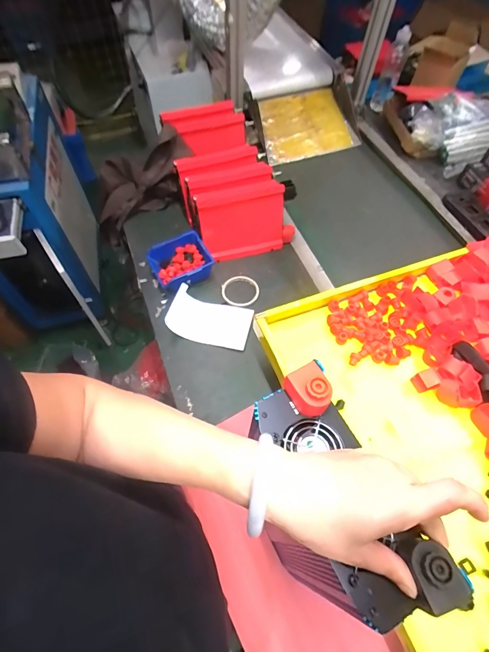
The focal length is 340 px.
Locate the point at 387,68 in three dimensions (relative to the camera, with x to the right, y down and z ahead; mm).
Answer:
(443, -796, 1050)

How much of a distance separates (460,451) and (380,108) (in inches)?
43.31

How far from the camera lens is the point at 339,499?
9.33 inches

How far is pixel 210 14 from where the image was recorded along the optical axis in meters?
1.023

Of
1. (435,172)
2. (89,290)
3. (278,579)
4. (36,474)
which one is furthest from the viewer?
(89,290)

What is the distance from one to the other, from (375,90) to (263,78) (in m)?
0.401

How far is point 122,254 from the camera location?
157.3cm

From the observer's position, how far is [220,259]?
845 millimetres

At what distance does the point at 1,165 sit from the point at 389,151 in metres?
1.072

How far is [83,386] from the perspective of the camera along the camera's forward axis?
1.018 feet

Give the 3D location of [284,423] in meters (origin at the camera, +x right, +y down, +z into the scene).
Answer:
(0.038, 0.092, 0.320)

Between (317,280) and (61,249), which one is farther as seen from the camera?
(61,249)

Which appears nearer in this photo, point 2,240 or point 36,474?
point 36,474

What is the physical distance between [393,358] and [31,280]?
3.685ft

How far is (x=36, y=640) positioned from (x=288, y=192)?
0.802 metres

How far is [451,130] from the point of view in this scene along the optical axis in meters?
0.961

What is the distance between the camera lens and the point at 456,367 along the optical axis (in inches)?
21.31

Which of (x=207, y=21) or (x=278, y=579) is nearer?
(x=278, y=579)

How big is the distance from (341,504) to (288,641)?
41.7 centimetres

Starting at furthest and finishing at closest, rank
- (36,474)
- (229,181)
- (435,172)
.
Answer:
(435,172) > (229,181) > (36,474)

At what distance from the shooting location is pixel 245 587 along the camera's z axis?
0.526 metres

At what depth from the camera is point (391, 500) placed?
0.749 ft

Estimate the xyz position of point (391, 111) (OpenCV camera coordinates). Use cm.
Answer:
(45.2, -66.1, 104.5)
